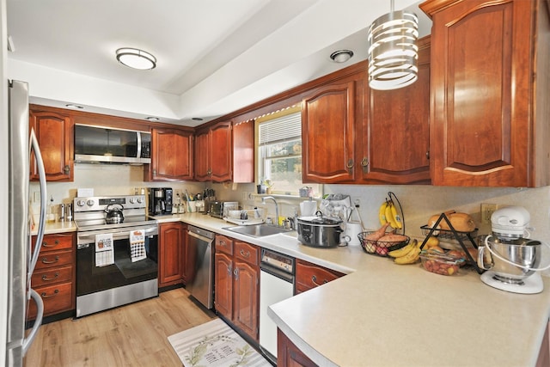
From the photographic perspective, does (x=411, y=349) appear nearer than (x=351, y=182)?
Yes

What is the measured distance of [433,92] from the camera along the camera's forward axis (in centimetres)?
131

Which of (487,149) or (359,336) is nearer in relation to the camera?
(359,336)

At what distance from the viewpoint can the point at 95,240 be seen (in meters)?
2.72

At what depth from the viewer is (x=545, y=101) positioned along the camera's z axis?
1147 mm

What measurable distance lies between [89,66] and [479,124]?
3.21 metres

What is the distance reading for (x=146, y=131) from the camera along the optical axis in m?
3.53

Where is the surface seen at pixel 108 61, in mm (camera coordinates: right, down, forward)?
(-1577, -1157, 2504)

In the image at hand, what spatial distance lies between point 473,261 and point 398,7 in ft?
4.45

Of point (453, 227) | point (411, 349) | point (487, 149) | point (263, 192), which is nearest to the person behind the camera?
point (411, 349)

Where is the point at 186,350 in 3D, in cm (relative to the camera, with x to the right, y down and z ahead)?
(-73, 137, 218)

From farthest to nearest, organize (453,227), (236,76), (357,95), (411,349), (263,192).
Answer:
(263,192) > (236,76) > (357,95) > (453,227) > (411,349)

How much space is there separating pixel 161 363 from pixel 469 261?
7.35 feet

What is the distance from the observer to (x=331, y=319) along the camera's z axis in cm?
92

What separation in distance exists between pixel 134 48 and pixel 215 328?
103 inches

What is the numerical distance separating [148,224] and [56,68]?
1831 mm

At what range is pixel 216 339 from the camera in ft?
7.64

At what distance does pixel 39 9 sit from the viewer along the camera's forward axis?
1767mm

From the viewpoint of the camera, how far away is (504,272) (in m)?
1.19

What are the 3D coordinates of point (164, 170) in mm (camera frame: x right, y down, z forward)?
(-1512, -176, 3615)

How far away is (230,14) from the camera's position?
181 cm

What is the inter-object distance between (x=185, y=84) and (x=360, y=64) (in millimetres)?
2116

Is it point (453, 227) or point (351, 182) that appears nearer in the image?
point (453, 227)
